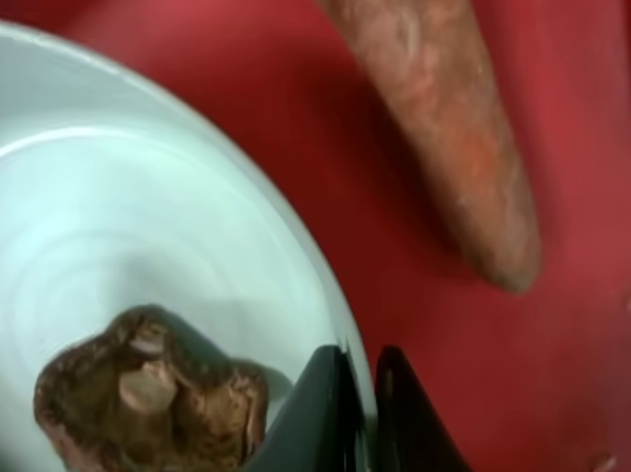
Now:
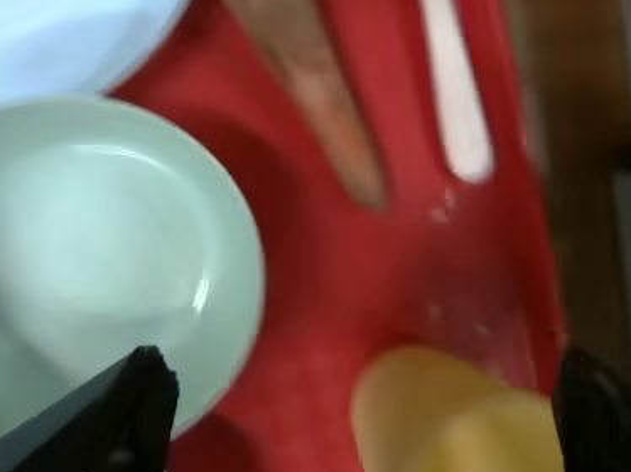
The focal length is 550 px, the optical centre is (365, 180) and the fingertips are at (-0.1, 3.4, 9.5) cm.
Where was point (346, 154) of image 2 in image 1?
[466, 184]
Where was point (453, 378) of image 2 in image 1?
out of view
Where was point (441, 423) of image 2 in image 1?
out of view
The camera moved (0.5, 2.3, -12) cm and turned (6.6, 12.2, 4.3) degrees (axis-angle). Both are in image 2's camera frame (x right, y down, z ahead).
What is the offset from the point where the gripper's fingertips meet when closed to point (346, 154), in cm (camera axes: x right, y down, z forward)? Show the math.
Same point in image 1: (466, 184)
Lens distortion: small
Without the rotation = (466, 184) rotated by (-6.6, -12.2, -4.3) degrees = (350, 244)
Parallax in y = 244 - 154 = 90 px
Pixels from centre = 244 - 180 = 64 px
Depth = (focal length * move down - pixels from centre * move ahead) / parallax = (550 * 2.3 - 64 * (-12)) / 90 = (1265 - (-768)) / 90 = 2033 / 90 = 22.6 cm
Right of the camera = (x - centre x) * depth / focal length = (346 - 365) * 22.6 / 550 = -0.8 cm
Down from the camera = (y - centre y) * depth / focal length = (154 - 180) * 22.6 / 550 = -1.1 cm
Offset = (right, down, depth) - fingertips = (-0.8, -1.1, 22.6) - (-0.1, 3.4, 9.5) = (-0.7, -4.5, 13.1) cm
Would closing now pinch that exact spot? no
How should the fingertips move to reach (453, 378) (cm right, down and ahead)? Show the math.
Same point in image 1: out of view, so can't triangulate
Depth by eye ~ 20.0 cm
Right of the camera = (x - centre x) * depth / focal length = (453 - 365) * 20.0 / 550 = 3.2 cm
Down from the camera = (y - centre y) * depth / focal length = (378 - 180) * 20.0 / 550 = 7.2 cm
Offset = (right, down, depth) - fingertips = (3.2, 7.2, 20.0) - (-0.1, 3.4, 9.5) = (3.3, 3.8, 10.5) cm
Would closing now pinch that exact spot? no
